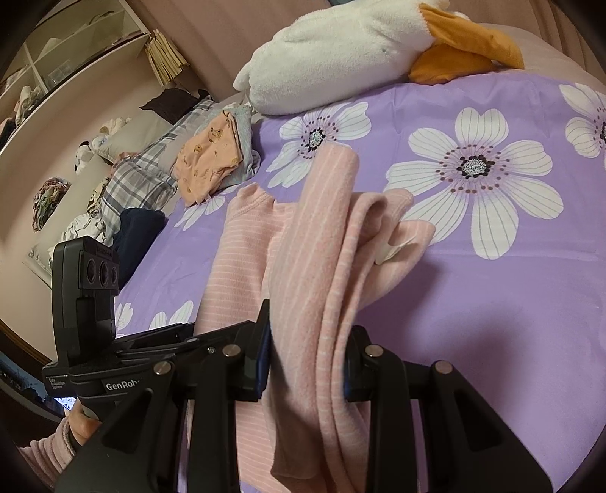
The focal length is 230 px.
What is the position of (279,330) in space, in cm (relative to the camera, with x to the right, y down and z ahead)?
(-1.0, 3.4, 9.3)

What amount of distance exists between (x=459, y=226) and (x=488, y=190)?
0.213 feet

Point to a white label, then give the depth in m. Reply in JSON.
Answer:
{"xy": [390, 254], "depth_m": 0.119}

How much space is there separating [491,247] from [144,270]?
0.710 meters

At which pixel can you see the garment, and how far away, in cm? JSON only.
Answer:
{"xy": [314, 247], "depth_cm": 9.3}

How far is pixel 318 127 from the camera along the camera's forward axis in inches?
16.41

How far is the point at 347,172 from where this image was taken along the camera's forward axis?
0.102 metres

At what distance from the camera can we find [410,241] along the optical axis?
12.1cm

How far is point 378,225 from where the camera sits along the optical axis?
114 millimetres

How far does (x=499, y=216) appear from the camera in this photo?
165 millimetres

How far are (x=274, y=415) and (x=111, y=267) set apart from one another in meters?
0.171

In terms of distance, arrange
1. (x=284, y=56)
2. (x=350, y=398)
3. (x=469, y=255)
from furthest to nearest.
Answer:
(x=284, y=56) → (x=469, y=255) → (x=350, y=398)

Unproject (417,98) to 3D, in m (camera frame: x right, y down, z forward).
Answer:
(0.180, -0.238, 0.282)

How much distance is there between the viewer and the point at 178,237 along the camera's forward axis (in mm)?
523

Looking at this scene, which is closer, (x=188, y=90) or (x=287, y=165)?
(x=287, y=165)

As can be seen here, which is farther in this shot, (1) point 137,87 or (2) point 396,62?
(1) point 137,87

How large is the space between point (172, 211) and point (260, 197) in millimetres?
658

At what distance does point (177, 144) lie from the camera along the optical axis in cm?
82.2

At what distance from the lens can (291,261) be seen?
9.9 centimetres
